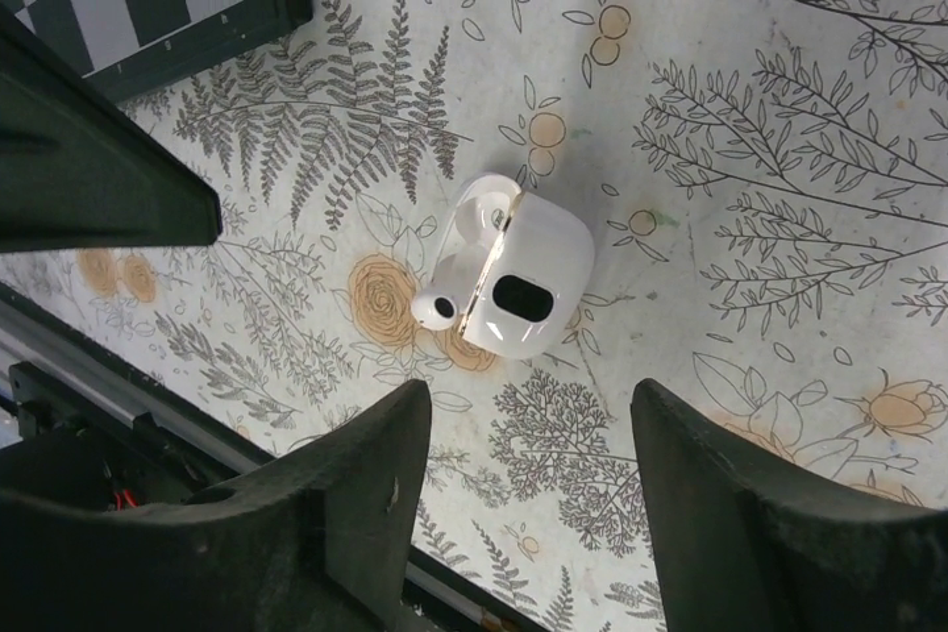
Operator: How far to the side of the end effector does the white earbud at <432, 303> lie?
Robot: 3.1 centimetres to the left
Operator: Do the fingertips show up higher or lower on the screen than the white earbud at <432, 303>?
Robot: lower
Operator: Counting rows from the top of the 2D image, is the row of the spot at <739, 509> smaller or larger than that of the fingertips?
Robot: larger
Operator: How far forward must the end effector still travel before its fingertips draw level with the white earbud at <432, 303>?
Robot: approx. 3.9 centimetres
